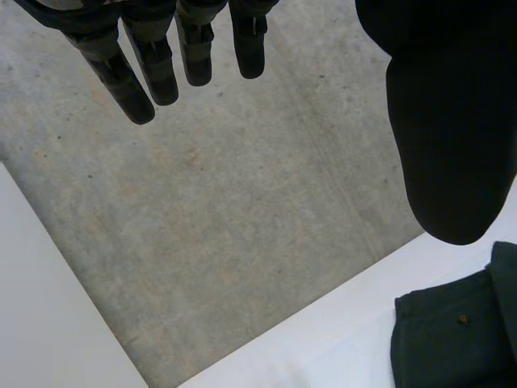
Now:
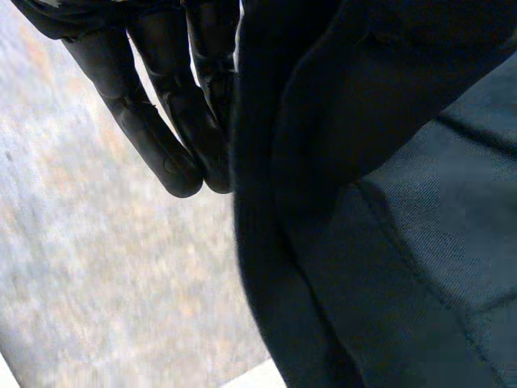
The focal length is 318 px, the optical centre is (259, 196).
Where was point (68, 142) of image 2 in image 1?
[130, 161]
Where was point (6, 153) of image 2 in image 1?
[89, 175]
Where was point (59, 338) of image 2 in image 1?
[139, 305]
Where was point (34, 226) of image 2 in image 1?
[113, 226]
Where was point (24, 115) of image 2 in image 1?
[97, 145]
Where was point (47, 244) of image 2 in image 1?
[123, 238]
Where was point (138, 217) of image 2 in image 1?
[186, 213]
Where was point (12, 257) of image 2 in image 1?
[101, 249]
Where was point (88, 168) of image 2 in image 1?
[146, 179]
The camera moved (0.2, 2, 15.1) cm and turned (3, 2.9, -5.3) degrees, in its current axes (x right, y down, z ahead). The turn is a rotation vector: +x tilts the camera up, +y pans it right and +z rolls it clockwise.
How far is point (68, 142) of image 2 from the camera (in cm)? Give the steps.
In image 1: (130, 161)
Lens distortion: small
Without the rotation = (130, 161) rotated by (-3, -2.9, 5.3) degrees = (115, 164)
Parallax in x = 115 - 68 = 47 px
Pixels from centre = 115 - 259 = -144 px
Depth = (focal length * move right - pixels from centre * move ahead) / parallax = (318 * 0.2 - (-144) * 15.1) / 47 = (63.6 - (-2174.4)) / 47 = 2238 / 47 = 47.6 cm
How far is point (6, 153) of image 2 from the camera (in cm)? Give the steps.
In image 1: (89, 175)
Lens distortion: small
Without the rotation = (89, 175) rotated by (-3, -2.9, 5.3) degrees = (70, 175)
Parallax in x = 70 - 6 = 64 px
Pixels from centre = 70 - 259 = -189 px
Depth = (focal length * move right - pixels from centre * move ahead) / parallax = (318 * 0.2 - (-189) * 15.1) / 64 = (63.6 - (-2853.9)) / 64 = 2917.5 / 64 = 45.6 cm
